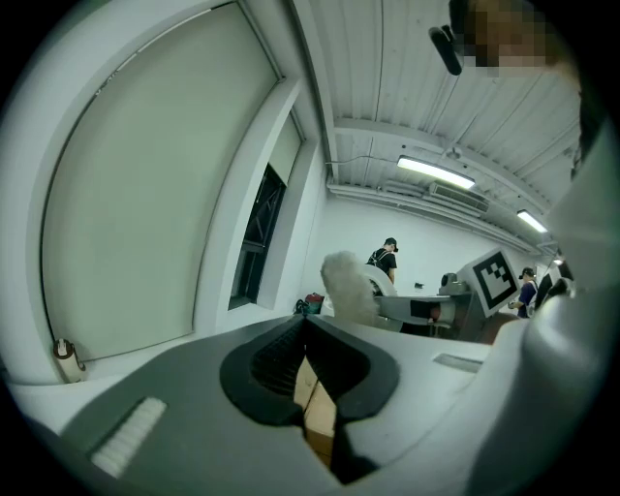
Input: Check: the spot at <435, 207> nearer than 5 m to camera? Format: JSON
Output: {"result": true}
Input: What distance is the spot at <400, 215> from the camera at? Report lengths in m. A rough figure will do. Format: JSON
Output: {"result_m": 2.8}
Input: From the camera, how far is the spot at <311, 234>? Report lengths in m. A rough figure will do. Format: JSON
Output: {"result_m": 2.4}
